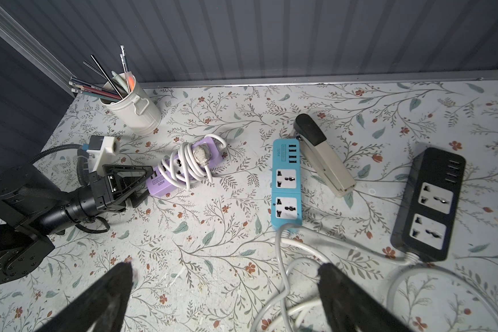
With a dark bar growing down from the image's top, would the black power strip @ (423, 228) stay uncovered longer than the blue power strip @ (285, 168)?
Yes
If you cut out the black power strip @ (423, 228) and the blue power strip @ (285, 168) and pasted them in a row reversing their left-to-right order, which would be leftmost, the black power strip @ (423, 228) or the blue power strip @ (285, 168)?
The black power strip
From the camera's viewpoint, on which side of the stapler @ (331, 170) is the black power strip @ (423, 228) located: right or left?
Right
